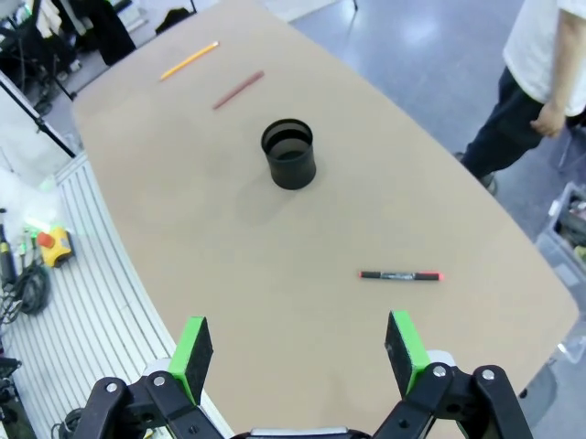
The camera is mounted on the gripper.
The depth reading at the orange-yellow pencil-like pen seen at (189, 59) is 74.2 centimeters.
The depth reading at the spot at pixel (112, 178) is 64.4 centimeters.
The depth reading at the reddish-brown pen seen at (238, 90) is 68.2 centimeters.
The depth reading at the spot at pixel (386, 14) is 205.7 centimeters.
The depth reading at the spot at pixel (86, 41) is 239.9 centimeters.
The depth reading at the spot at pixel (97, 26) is 137.1 centimeters.
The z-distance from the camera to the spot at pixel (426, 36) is 193.5 centimeters.
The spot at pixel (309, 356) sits 48.2 centimeters from the camera.
